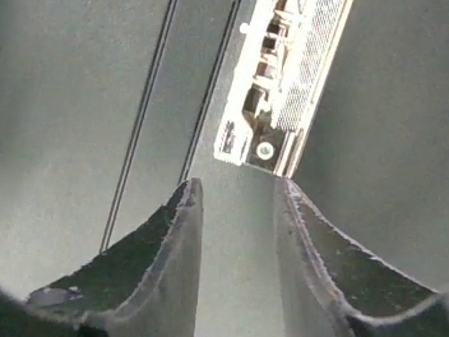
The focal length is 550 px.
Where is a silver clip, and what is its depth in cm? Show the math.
Pixel: (304, 10)
Edges: (255, 2), (343, 30)
Size in the image = √((343 − 255)² + (30 − 2)²) = 92 px
Actual size ≈ 3.0 cm
Depth = focal length × actual size ÷ size in the image = 550 × 3.0 ÷ 92 = 17.9 cm
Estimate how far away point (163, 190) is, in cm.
19.5
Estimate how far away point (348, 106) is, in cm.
18.4
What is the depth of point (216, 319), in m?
0.203
